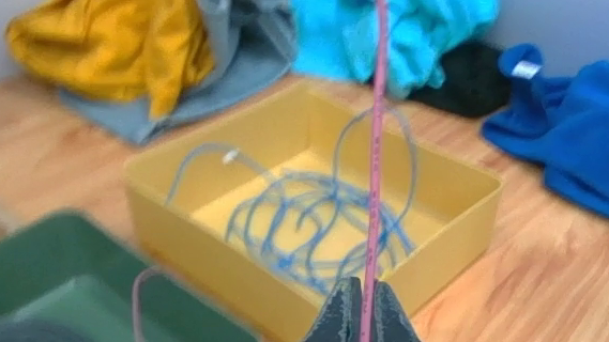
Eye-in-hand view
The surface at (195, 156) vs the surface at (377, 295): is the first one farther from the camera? Yep.
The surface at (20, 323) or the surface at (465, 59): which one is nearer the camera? surface at (20, 323)
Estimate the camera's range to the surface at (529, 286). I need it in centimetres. 47.2
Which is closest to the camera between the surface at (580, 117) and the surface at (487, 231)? surface at (487, 231)
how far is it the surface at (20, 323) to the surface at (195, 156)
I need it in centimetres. 16.4
